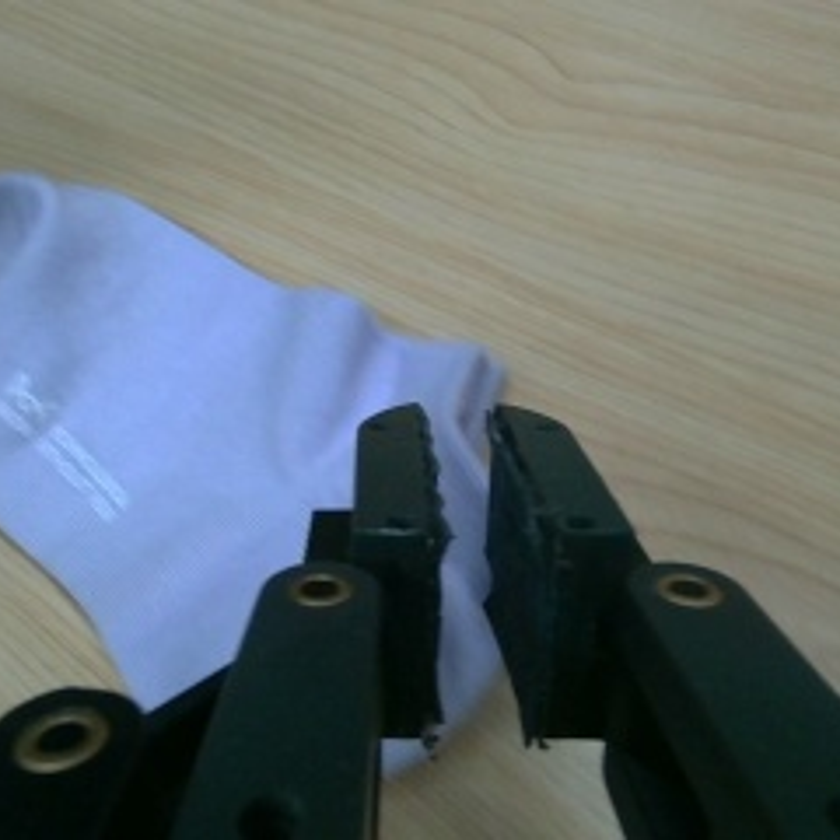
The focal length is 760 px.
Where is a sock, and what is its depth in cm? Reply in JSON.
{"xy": [124, 439], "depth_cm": 16.7}
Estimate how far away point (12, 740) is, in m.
0.056
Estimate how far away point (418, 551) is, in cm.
7.6
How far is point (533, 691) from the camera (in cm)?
7.8
